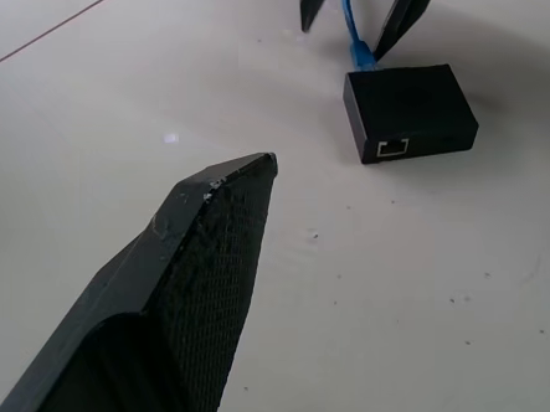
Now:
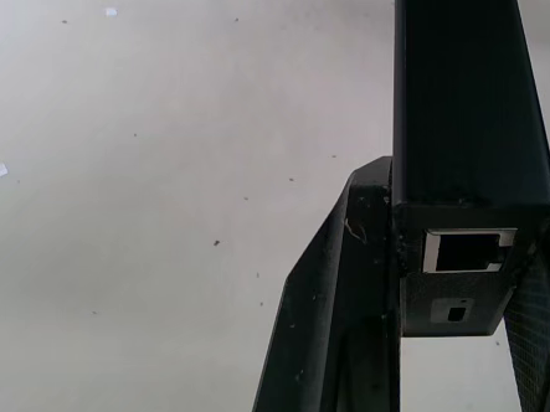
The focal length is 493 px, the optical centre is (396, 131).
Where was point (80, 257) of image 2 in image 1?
hidden
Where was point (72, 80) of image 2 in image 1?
[235, 74]
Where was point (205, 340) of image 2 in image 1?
[267, 312]
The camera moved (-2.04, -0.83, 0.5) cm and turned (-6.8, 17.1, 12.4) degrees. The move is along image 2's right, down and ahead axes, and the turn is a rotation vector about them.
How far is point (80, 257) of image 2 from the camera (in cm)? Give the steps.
Same point in image 1: hidden, so can't triangulate
Depth by eye ~ 15.7 cm
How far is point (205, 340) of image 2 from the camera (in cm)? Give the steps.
Same point in image 1: (267, 312)
Lens distortion: small
With the camera's turn undone = (267, 312) rotated by (6.8, -17.1, -12.4) degrees = (143, 307)
Parallax in x = 143 - 205 = -62 px
Pixels from centre = 143 - 396 = -253 px
Depth = (focal length * move right - pixels from centre * move ahead) / parallax = (493 * (-2.04) - (-253) * 0.5) / (-62) = (-1005.72 - (-126.5)) / (-62) = -879.22 / (-62) = 14.2 cm
